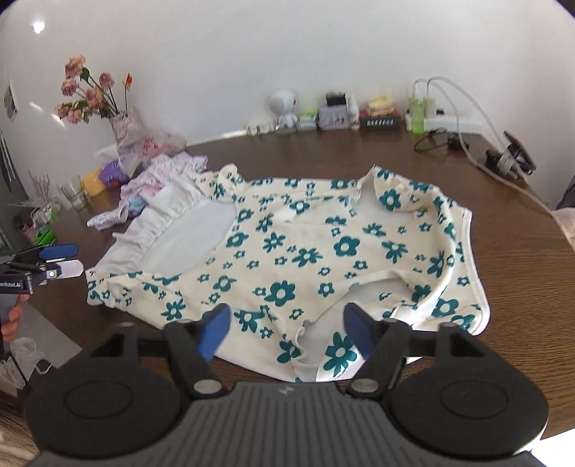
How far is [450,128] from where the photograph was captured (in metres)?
0.540

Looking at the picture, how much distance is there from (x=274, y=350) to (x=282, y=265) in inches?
4.09

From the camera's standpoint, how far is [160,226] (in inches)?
16.99

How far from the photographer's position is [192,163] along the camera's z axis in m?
0.595

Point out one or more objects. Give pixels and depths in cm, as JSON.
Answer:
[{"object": "dark wooden table", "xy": [323, 158], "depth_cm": 53.0}]

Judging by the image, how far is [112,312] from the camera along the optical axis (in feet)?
0.976

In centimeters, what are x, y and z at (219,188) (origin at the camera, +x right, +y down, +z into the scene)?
(-12.1, -9.8, 46.0)

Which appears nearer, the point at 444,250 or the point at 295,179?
the point at 444,250

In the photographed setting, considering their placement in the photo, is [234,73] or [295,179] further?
[234,73]

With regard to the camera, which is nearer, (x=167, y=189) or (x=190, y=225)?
(x=190, y=225)

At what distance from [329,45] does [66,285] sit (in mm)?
863

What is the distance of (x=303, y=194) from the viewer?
40.8 cm

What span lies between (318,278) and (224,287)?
0.103 m

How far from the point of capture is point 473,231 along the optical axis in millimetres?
275

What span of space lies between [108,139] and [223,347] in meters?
1.269

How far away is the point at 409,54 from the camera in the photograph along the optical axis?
54.2 centimetres

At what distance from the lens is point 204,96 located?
0.809 meters

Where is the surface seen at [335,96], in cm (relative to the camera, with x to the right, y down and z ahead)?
(12.9, -40.3, 65.0)
